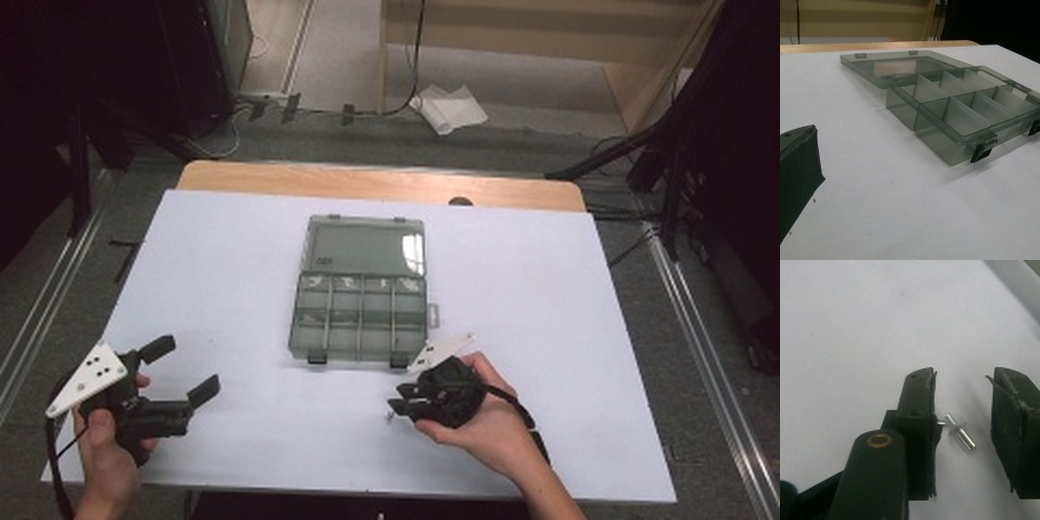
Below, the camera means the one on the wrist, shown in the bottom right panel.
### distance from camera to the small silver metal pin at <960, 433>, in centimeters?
12.1 centimeters

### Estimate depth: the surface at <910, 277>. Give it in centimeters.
15.4 centimeters

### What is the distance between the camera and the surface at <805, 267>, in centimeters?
17.3 centimeters

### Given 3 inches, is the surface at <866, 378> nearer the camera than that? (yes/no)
no

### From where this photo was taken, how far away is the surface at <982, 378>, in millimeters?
128 millimeters

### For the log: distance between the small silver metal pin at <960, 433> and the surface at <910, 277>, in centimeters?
8.3 centimeters

